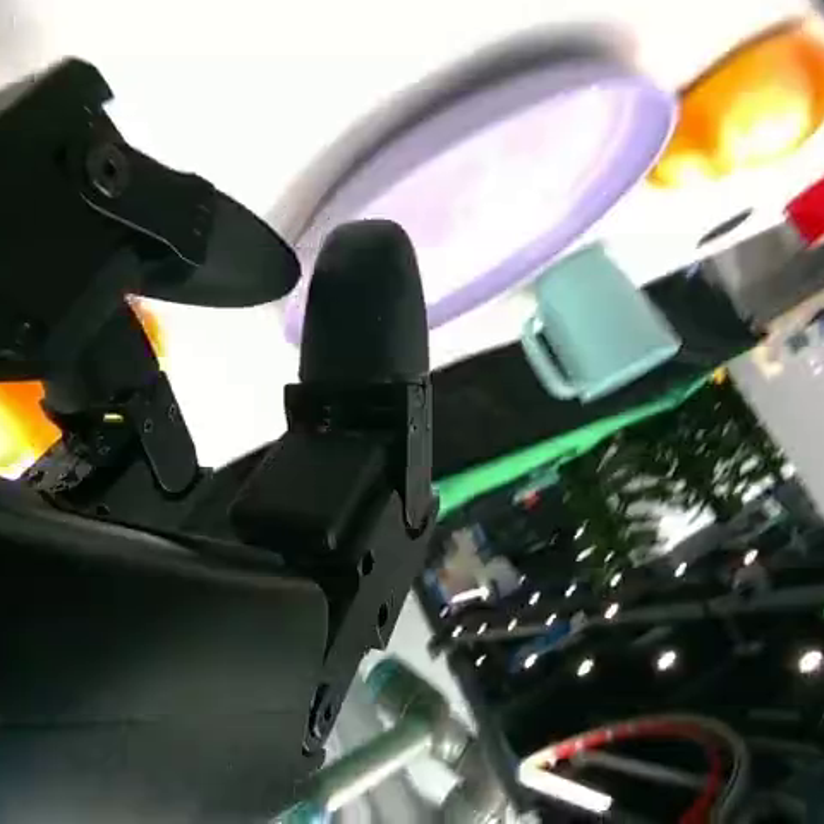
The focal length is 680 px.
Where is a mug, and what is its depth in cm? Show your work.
Position in the image: (601, 327)
Endpoints: (531, 365), (643, 290)
Span in the image = sqrt((643 - 531)**2 + (365 - 290)**2) = 135 px
True span ~ 9.6 cm
Depth = focal length * true span / span in the image = 680 * 9.6 / 135 = 48.4 cm
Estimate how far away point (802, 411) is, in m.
2.384
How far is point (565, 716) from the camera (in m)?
3.893
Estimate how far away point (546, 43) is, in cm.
23.9
